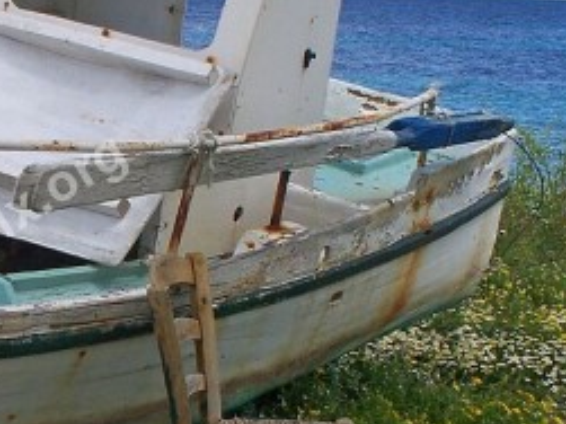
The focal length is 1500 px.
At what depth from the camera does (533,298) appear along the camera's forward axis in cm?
1170

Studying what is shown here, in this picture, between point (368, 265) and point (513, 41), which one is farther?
point (513, 41)

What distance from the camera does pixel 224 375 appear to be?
7.40 meters

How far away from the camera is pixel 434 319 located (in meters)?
10.9

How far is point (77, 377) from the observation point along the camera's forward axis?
6.51 m

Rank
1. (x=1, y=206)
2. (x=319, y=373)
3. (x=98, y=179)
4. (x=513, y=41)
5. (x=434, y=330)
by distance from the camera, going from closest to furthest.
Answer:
(x=98, y=179) < (x=1, y=206) < (x=319, y=373) < (x=434, y=330) < (x=513, y=41)

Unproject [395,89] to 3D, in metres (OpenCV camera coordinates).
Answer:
(3.28, -3.64, 46.11)

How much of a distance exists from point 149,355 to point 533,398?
3.53m

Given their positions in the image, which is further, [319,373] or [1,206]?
[319,373]

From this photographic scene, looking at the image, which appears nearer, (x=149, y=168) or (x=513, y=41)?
(x=149, y=168)

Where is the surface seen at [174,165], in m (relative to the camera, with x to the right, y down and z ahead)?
(-0.46, -0.20, 6.41)

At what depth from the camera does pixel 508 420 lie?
28.3 feet

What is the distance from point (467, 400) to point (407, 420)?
0.78 m

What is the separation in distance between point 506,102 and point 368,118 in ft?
122

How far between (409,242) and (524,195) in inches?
224

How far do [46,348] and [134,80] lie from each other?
1.89m

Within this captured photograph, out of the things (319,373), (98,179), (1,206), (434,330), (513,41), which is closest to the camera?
(98,179)

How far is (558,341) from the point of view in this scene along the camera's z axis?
34.8 ft

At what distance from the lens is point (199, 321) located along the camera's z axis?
628cm

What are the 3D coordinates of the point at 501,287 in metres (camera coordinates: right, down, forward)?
(1.62, 0.58, 11.64)

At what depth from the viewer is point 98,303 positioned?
21.0ft

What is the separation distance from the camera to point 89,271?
684 cm

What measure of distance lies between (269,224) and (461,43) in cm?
6356
